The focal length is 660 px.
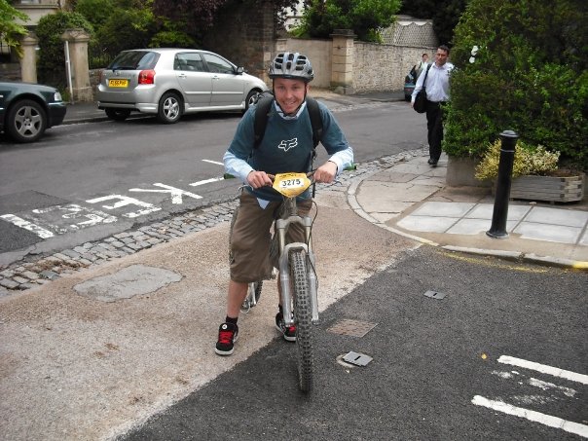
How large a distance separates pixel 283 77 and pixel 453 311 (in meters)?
2.44

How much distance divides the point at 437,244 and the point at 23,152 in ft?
24.9

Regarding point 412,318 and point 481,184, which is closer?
point 412,318

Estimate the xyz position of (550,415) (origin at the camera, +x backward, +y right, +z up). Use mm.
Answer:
(-3713, 1453, -1103)

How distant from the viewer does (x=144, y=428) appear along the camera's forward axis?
137 inches

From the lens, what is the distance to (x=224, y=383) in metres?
4.00

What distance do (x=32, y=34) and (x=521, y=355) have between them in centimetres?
1694

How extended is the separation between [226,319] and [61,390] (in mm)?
1143

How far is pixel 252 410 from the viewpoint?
371 centimetres

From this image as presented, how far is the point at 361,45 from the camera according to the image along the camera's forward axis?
26922mm

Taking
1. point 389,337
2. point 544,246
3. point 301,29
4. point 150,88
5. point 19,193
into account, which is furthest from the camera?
point 301,29

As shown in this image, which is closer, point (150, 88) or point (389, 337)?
point (389, 337)

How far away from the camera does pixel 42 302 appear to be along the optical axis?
517 cm

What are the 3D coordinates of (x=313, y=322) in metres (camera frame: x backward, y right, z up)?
(-3.96, 0.12, -0.62)

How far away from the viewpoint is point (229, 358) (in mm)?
4324

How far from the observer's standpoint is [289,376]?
4.10 metres

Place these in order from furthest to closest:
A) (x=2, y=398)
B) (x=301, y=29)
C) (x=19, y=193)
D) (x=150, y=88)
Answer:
(x=301, y=29) > (x=150, y=88) > (x=19, y=193) > (x=2, y=398)

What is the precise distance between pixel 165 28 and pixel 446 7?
20189 millimetres

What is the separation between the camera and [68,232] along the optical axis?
7043 millimetres

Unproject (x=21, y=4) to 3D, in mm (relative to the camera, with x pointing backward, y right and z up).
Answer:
(-23000, -9549, 7584)

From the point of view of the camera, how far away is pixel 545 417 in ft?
12.1

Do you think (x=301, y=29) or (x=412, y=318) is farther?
(x=301, y=29)

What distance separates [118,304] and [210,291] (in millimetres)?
767
